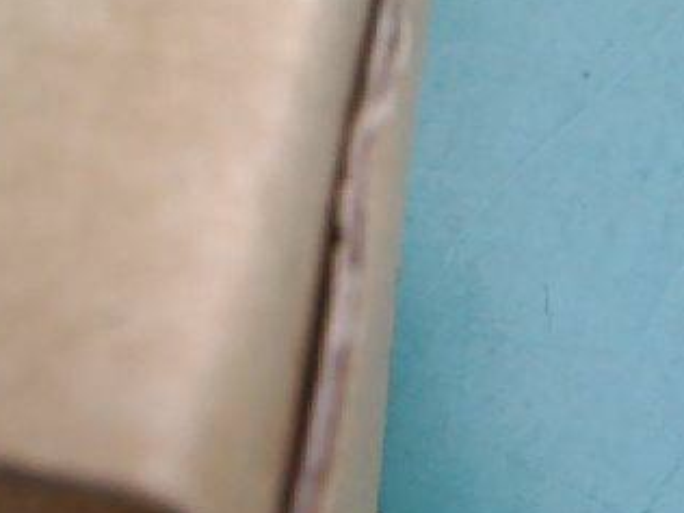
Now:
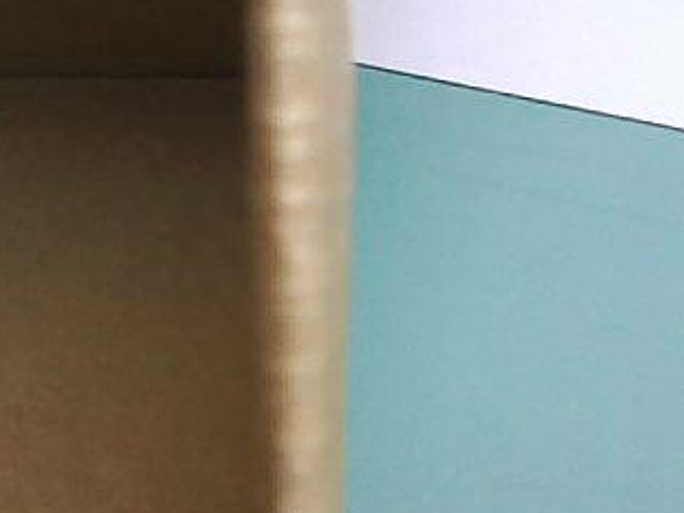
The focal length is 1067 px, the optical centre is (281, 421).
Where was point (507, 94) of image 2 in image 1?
out of view
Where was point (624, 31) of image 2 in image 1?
out of view
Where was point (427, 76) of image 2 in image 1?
out of view
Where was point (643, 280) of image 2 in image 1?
out of view
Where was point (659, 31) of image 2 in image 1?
out of view
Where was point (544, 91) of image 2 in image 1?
out of view
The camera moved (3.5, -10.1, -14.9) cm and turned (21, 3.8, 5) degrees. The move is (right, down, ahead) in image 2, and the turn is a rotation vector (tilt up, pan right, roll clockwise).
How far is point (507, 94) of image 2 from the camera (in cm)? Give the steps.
In image 1: out of view, so can't triangulate
Estimated depth ≈ 53.0 cm
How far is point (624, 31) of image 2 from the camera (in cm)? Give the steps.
In image 1: out of view, so can't triangulate
Estimated depth ≈ 52.4 cm
